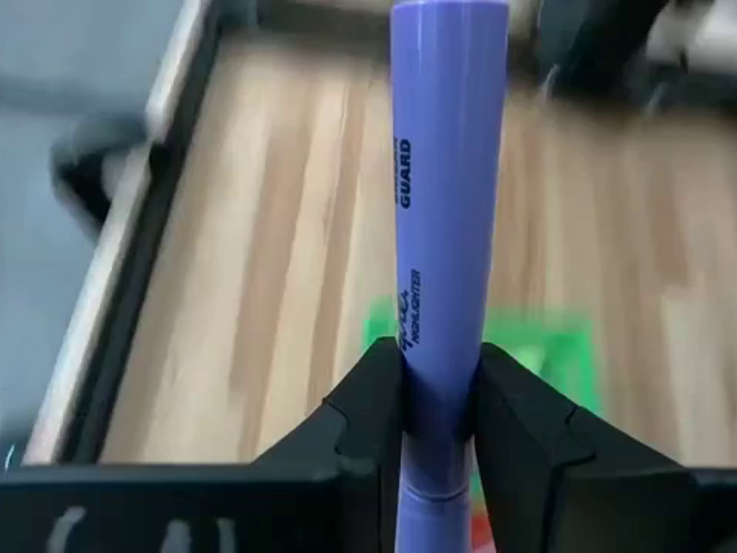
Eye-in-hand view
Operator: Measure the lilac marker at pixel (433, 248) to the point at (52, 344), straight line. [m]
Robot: 1.35 metres
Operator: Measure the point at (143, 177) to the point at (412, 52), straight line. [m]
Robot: 0.37 metres
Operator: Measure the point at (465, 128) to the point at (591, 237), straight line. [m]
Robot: 0.40 metres
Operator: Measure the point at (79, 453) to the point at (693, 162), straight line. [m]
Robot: 0.56 metres
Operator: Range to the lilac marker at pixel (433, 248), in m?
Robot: 0.08 metres
